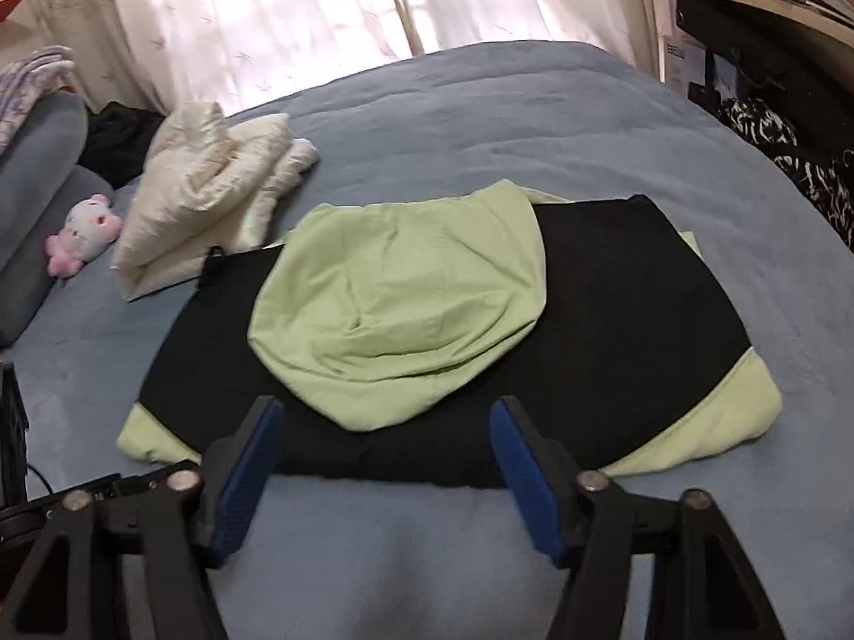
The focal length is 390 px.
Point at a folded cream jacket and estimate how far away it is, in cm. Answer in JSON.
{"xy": [207, 193], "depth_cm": 42.9}
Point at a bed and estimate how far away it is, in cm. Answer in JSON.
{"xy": [513, 115], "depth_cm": 59.6}
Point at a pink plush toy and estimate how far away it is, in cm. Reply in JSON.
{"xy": [83, 234], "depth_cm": 67.6}
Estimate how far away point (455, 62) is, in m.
0.93
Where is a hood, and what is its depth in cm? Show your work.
Location: (404, 295)
Endpoints: (247, 331), (546, 290)
Span in the image = sqrt((546 - 247)^2 + (331 - 290)^2) = 302 px
Physical span: about 25.5 cm
Distance from the camera = focal length * physical span / span in the image = 390 * 25.5 / 302 = 32.9 cm
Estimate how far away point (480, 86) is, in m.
0.73
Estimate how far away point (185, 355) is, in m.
0.37
